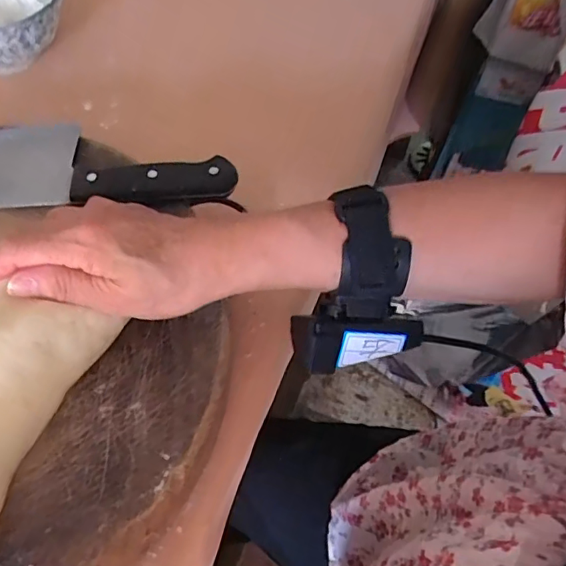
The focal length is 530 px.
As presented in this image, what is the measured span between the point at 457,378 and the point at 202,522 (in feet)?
2.997

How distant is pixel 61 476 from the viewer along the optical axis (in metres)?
0.251

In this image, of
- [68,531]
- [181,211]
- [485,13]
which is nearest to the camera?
[68,531]

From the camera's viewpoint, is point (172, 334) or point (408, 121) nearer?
point (172, 334)

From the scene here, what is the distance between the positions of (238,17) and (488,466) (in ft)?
3.107

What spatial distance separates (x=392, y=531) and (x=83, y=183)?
1.147 ft

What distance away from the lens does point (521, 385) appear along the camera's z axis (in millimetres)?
1115

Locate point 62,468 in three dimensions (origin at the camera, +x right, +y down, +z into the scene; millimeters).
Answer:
(-113, 95, 253)

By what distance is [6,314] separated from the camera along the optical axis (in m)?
0.242

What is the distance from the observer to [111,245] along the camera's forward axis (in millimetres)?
258

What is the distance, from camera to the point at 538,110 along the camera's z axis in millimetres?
670

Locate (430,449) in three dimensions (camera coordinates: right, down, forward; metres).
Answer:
(0.130, 0.150, 0.477)

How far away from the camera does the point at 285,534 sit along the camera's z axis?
49.2 centimetres

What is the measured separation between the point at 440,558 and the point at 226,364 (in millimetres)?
160

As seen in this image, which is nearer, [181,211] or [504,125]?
[181,211]

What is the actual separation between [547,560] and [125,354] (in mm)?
246

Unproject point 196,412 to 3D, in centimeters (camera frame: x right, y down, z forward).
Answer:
(-4.7, 7.1, 27.8)

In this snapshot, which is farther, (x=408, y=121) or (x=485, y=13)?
(x=408, y=121)

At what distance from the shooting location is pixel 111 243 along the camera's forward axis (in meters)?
0.258

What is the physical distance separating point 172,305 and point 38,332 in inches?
2.68

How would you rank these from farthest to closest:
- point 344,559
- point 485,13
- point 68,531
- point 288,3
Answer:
point 288,3, point 485,13, point 344,559, point 68,531

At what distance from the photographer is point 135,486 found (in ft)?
0.826

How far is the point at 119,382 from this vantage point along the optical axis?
11.24 inches
